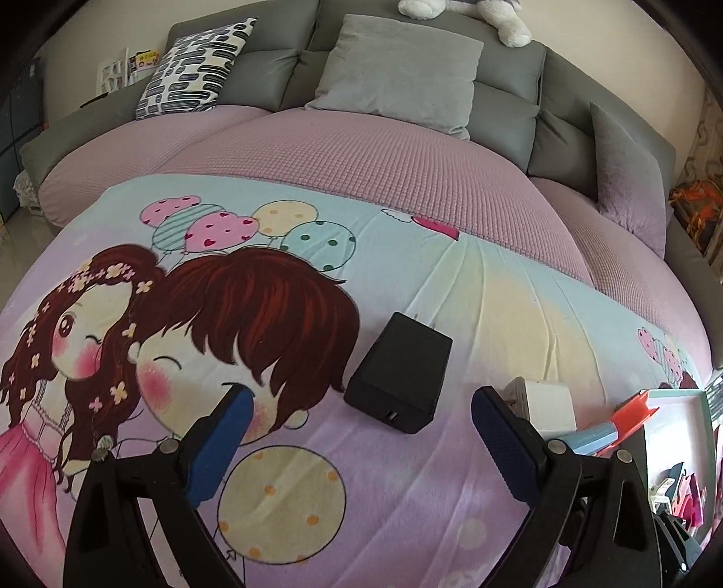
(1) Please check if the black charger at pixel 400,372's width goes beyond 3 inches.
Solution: No.
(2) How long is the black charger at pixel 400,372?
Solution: 2.2 inches.
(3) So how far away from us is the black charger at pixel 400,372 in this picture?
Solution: 4.9 inches.
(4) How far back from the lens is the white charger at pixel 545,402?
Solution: 5.1 inches.
